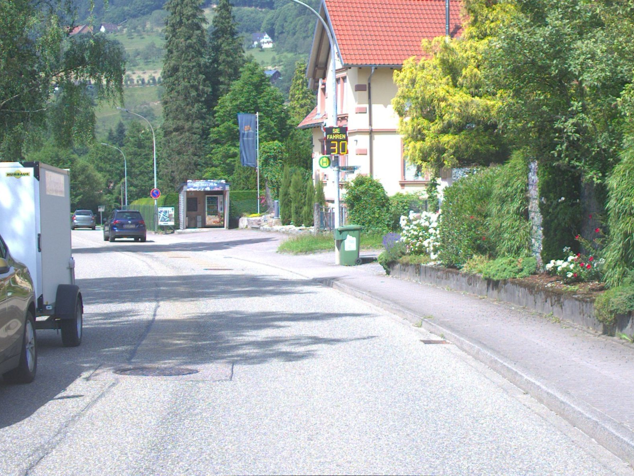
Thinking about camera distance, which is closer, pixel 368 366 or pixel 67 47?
pixel 368 366

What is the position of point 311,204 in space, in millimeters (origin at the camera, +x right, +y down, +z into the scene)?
(-293, -1701, 68932)

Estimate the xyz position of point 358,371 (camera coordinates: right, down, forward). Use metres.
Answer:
(0.40, 1.28, 13.22)

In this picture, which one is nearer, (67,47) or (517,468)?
(517,468)

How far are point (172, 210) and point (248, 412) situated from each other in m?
69.9

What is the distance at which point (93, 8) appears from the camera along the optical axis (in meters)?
49.8

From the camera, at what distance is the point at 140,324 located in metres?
18.5

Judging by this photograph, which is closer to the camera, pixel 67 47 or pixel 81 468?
pixel 81 468

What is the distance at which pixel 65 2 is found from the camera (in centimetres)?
4984

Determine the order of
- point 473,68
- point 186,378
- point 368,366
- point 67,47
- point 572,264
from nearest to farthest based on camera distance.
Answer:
point 186,378 < point 368,366 < point 572,264 < point 473,68 < point 67,47

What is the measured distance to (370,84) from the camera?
62971 millimetres

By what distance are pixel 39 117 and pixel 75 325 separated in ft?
122

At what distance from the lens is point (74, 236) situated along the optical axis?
53.0ft

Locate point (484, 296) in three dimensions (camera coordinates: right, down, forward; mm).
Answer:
(2690, 936, 21780)

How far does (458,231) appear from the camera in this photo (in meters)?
24.8

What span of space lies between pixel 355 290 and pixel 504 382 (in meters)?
14.1

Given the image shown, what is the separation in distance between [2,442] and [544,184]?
13.1 meters

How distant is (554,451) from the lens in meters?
8.80

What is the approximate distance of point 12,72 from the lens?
51.0 meters

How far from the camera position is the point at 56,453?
343 inches

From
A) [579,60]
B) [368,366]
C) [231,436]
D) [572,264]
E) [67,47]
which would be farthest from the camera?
[67,47]

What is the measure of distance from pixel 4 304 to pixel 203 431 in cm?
213

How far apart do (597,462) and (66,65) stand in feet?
150
